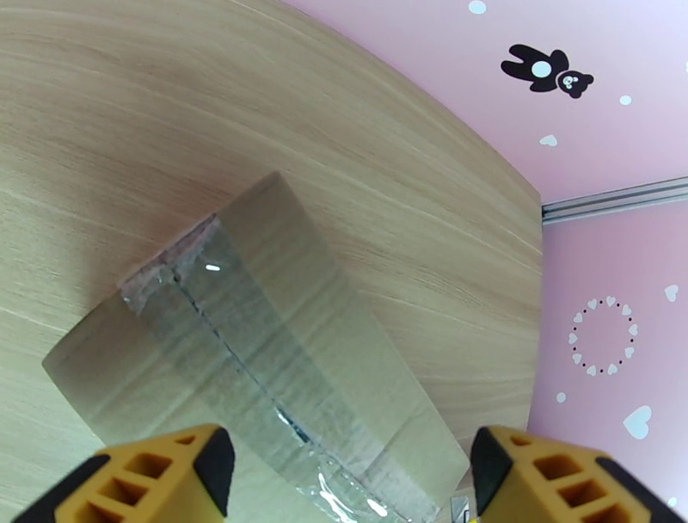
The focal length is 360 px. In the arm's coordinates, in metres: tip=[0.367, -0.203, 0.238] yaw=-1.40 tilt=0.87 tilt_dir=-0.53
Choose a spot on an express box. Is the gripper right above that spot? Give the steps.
Express box: at (258, 345)
Where the gripper would land: (262, 402)
Offset right in the picture: about -0.001 m
Offset up in the picture: about 0.025 m
Picture right, in the arm's axes = (cos(yaw), sin(yaw)) = (cos(-1.40), sin(-1.40)) = (0.170, -0.985)
Picture up, in the arm's axes = (-sin(yaw), cos(yaw)) = (0.985, 0.170)
Move = offset right * picture right + offset up * picture up = -0.001 * (0.170, -0.985) + 0.025 * (0.985, 0.170) = (0.024, 0.005) m
Target = tip + move = (0.367, -0.203) + (0.024, 0.005) = (0.391, -0.198) m
Length of the move = sqrt(0.024^2 + 0.005^2) = 0.025 m
Lined up (within 0.02 m)? 0.025 >= 0.02, so no
